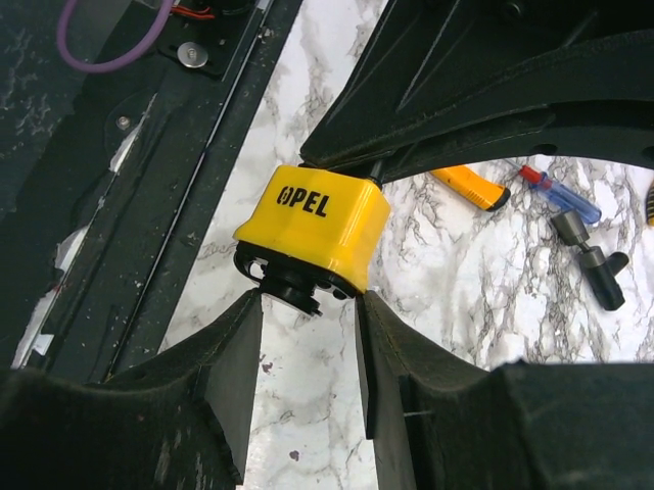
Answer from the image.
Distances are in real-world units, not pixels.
Pixel [557, 307] and pixel [260, 385] sit about 34.7 cm from each other.
In camera coordinates, pixel [201, 442] has a depth of 7.1 cm.
The distance from pixel [602, 195] to pixel [613, 237] is 5.8 cm.
Relative to the camera, pixel [260, 385] sits at a depth of 35.5 cm.
Along the camera's viewing axis, pixel [557, 307] is 46.1 cm out.
In the comparison between pixel [602, 195] and pixel [466, 279], the closer to the camera is pixel [466, 279].
As the crow flies, pixel [466, 279] to pixel [201, 442] is 40.5 cm.
Looking at pixel [613, 237] and pixel [548, 107], the one further back is pixel [613, 237].
